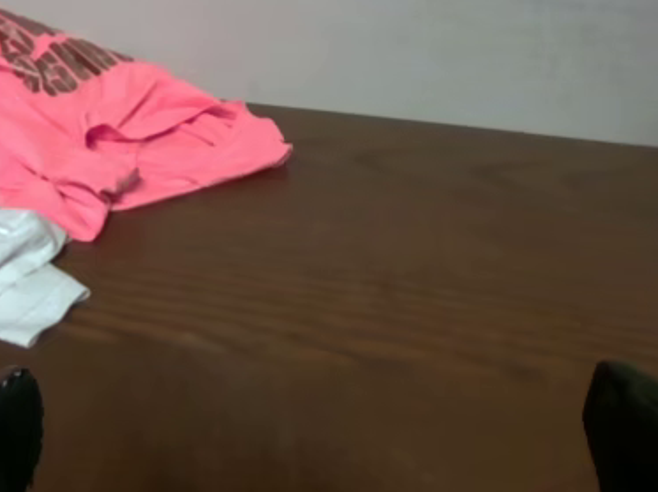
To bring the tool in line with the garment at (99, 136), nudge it left.
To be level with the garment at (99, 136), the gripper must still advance 0.369 m.
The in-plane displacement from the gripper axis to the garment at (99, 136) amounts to 0.166 m left and 0.095 m down.
